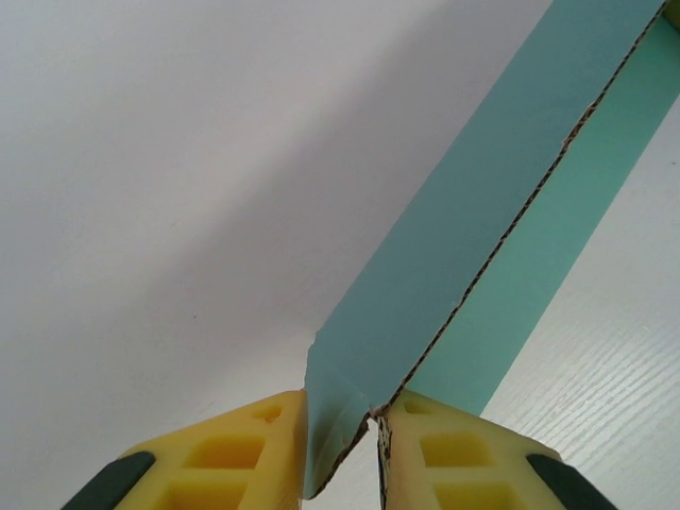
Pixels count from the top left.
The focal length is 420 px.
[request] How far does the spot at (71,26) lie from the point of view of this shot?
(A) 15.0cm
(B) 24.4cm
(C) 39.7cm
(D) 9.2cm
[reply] B
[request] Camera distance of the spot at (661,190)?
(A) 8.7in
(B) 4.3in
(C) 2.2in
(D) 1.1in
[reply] A
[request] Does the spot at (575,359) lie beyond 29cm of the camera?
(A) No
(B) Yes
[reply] A
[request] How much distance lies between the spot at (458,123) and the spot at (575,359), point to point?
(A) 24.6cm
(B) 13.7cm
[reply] B
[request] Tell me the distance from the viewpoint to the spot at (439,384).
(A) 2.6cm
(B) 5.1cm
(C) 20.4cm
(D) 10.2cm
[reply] C
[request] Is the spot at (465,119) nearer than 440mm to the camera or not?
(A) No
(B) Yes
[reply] B
